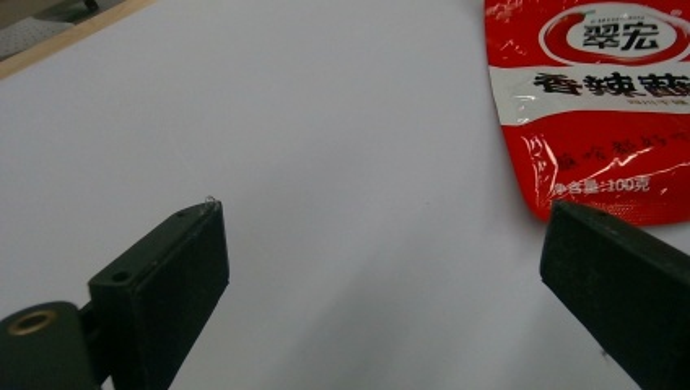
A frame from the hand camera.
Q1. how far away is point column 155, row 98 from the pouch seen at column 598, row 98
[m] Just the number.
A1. 0.278

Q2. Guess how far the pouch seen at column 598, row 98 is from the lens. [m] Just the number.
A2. 0.189

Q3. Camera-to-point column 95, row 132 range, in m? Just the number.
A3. 0.235

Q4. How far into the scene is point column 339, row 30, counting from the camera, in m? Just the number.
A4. 0.273

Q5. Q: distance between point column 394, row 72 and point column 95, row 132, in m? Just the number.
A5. 0.205

